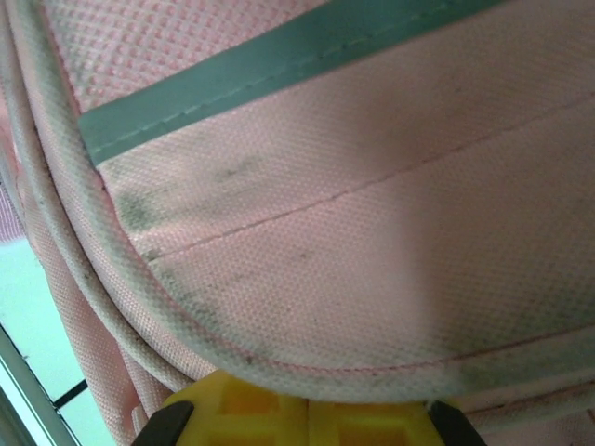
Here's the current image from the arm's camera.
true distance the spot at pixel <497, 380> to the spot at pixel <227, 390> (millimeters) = 46
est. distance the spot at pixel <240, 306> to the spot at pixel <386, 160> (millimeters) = 31
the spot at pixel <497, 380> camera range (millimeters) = 51
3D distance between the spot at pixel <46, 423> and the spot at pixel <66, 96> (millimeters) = 163
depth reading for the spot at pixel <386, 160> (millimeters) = 54
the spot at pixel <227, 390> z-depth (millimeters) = 69
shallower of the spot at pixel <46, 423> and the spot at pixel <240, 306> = spot at pixel <240, 306>
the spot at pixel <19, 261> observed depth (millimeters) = 166
